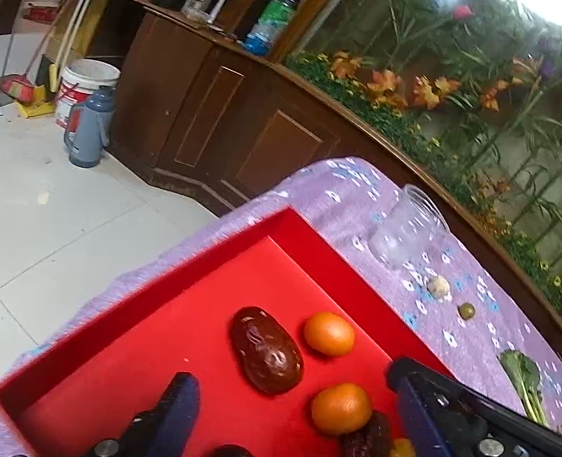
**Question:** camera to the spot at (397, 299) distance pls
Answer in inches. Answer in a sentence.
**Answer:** Looking through the camera, the spot at (397, 299) is about 14.0 inches away.

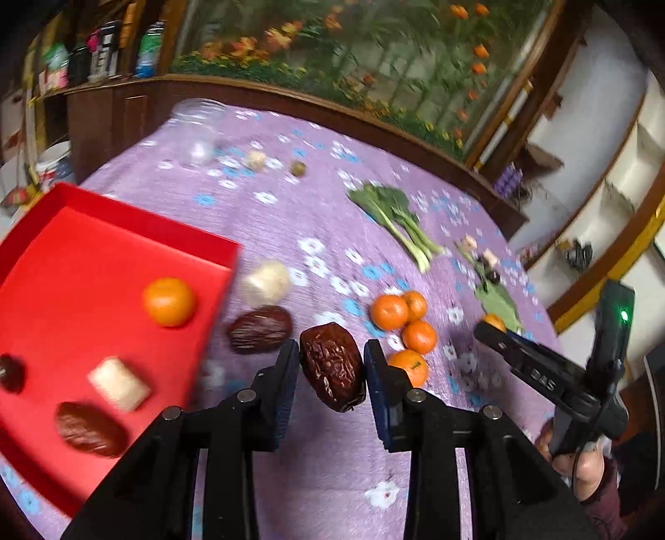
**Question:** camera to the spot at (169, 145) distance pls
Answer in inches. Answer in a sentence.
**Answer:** Looking through the camera, the spot at (169, 145) is about 11.9 inches away.

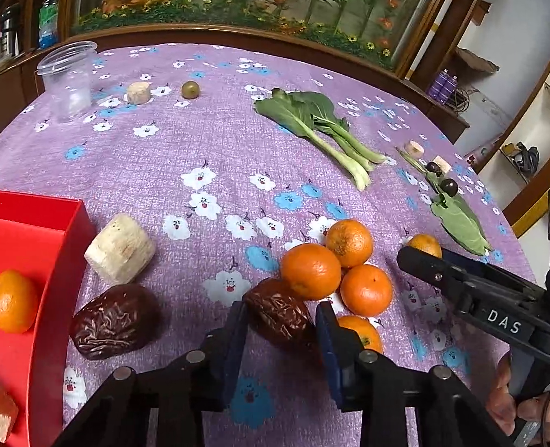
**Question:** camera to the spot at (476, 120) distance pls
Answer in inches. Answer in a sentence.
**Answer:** Looking through the camera, the spot at (476, 120) is about 45.4 inches away.

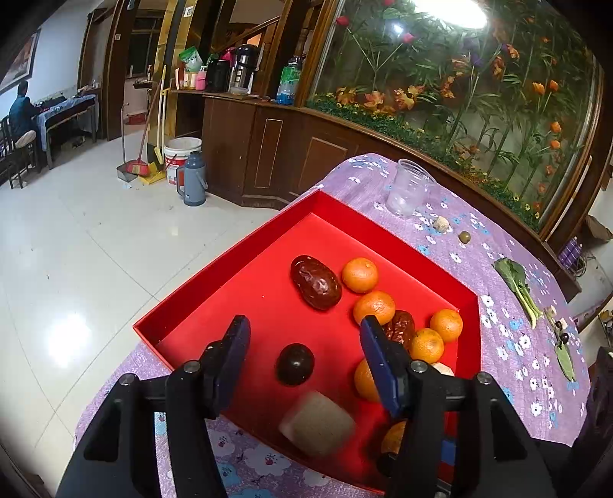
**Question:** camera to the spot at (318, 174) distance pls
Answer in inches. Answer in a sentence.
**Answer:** Looking through the camera, the spot at (318, 174) is about 55.2 inches away.

